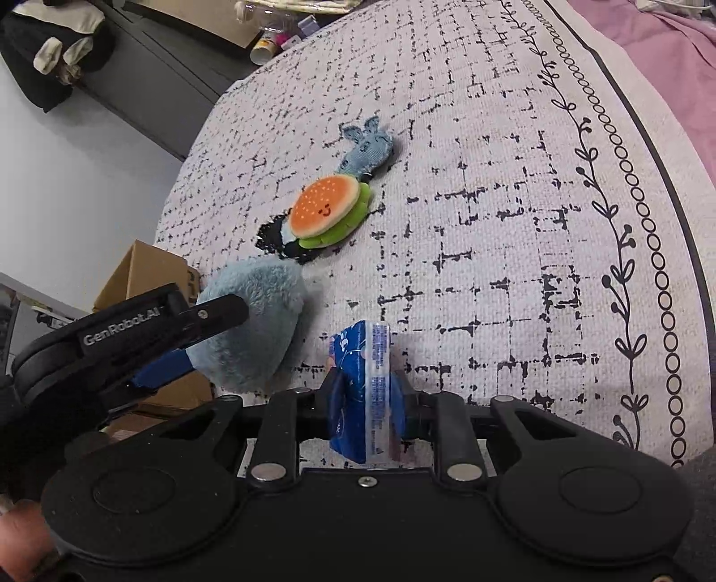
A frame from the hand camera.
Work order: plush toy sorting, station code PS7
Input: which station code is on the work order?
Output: The station code is PS7.
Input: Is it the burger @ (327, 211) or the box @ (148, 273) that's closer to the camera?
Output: the burger
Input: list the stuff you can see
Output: A blue and white packet, a burger toy, light blue fuzzy items, a cardboard box, a patterned cloth and black grippers.
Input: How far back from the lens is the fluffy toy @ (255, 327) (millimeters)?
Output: around 198mm
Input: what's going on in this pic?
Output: A black gripper is holding a blue and white packet over a patterned cloth, with a burger toy and some light blue fuzzy items nearby.
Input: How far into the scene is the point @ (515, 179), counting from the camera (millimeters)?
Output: around 188mm
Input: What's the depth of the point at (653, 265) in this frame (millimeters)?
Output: around 135mm
